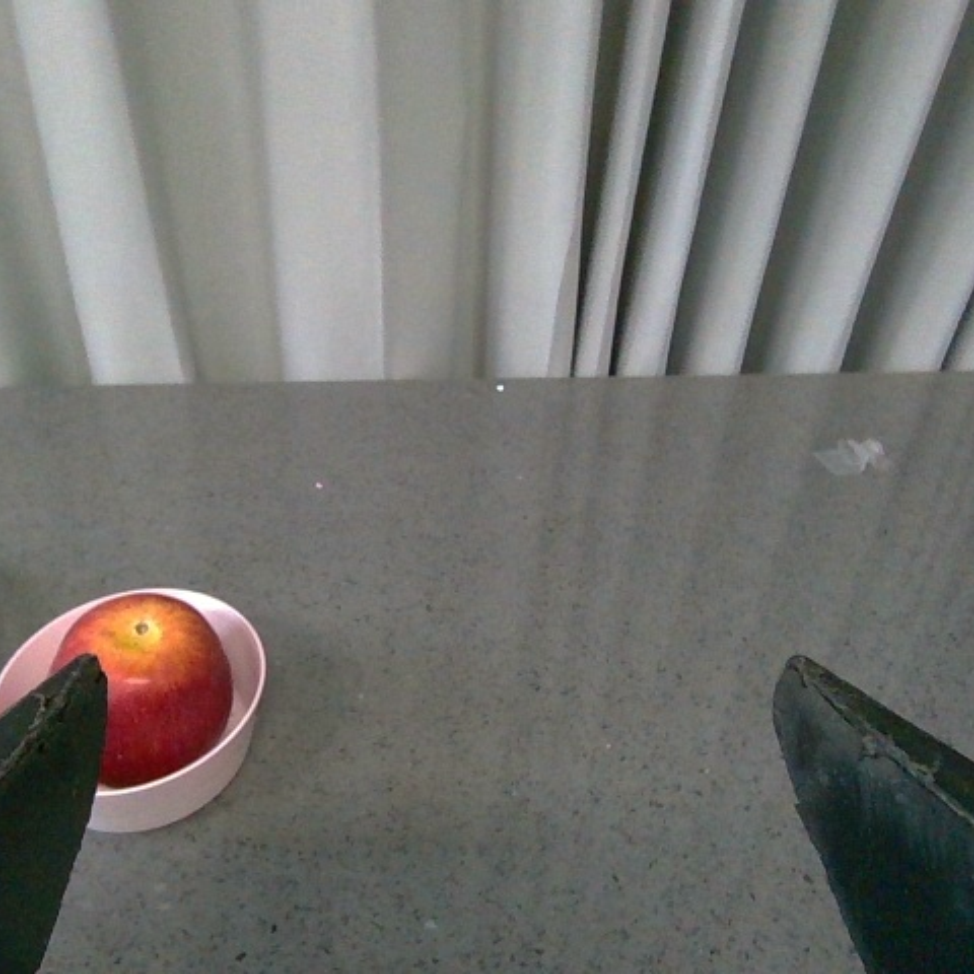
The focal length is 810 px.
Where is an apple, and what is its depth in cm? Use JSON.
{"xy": [159, 650], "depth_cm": 33.6}
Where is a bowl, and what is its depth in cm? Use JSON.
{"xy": [145, 806], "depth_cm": 32.5}
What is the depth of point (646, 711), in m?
0.396
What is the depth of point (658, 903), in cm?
31.4
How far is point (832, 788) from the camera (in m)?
0.089
